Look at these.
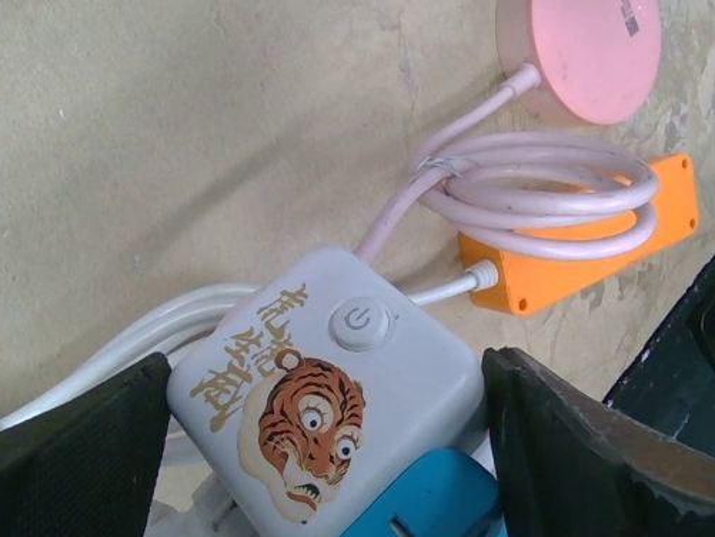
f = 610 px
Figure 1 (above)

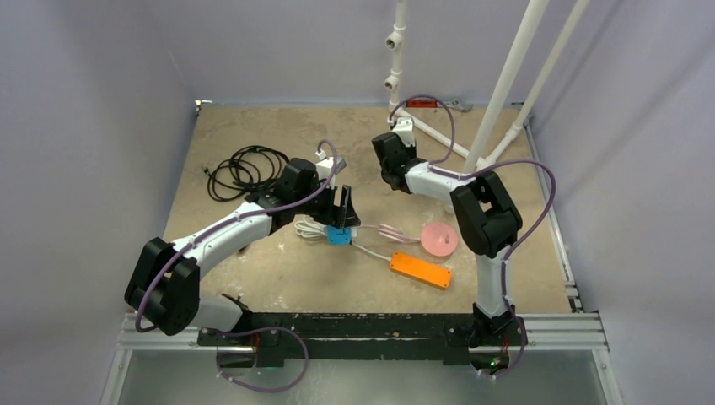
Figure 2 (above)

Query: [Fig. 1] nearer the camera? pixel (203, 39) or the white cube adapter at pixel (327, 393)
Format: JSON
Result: {"estimate": "white cube adapter at pixel (327, 393)"}
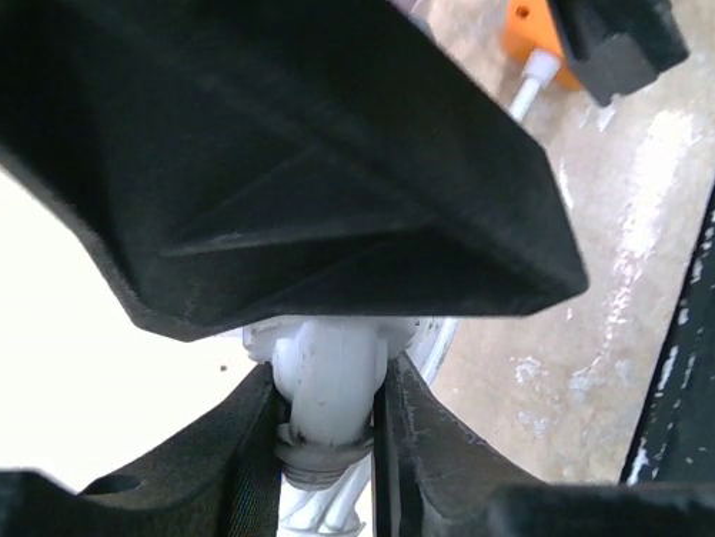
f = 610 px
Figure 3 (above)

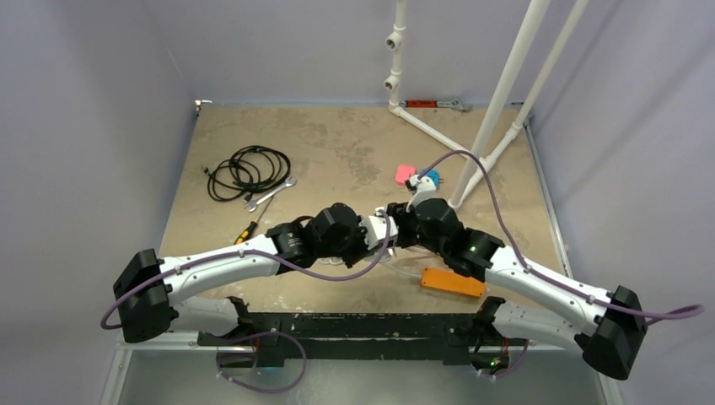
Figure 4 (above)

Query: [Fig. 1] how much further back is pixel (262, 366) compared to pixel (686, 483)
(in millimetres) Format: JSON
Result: {"estimate_mm": 57}
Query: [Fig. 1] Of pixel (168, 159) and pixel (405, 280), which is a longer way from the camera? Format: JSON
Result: {"estimate": "pixel (405, 280)"}
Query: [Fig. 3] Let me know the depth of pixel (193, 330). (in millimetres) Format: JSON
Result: {"estimate_mm": 107}
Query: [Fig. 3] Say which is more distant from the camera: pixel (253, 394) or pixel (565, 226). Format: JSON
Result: {"estimate": "pixel (253, 394)"}
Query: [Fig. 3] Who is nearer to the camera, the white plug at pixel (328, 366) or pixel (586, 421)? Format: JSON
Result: {"estimate": "white plug at pixel (328, 366)"}
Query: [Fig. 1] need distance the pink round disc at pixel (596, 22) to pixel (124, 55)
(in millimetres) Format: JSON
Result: {"estimate_mm": 237}
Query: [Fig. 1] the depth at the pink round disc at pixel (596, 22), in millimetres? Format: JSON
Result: {"estimate_mm": 317}
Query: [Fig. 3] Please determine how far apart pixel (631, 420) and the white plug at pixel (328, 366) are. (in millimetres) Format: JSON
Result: {"estimate_mm": 208}
